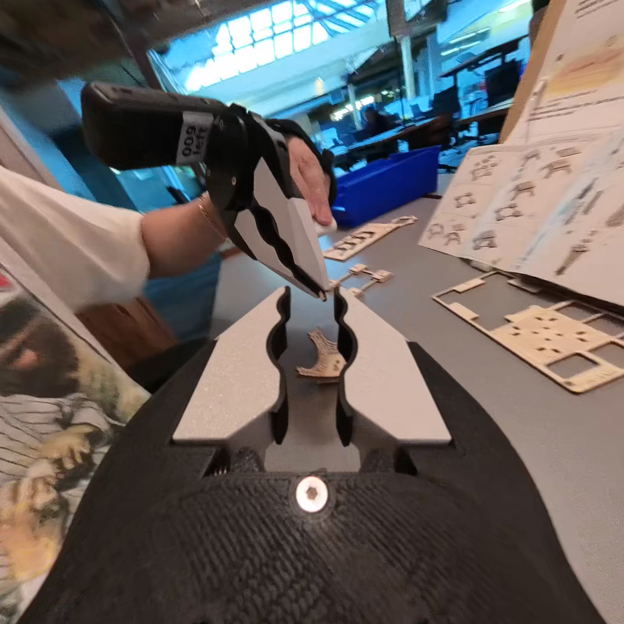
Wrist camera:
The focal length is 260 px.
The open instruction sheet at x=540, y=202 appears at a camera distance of 304 millimeters.
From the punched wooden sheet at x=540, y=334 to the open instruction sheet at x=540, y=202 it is 177 millimeters.
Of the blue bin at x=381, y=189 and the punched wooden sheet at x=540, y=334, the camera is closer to the punched wooden sheet.
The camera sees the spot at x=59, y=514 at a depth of 183 millimeters.
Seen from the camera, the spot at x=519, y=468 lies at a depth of 58 millimeters.
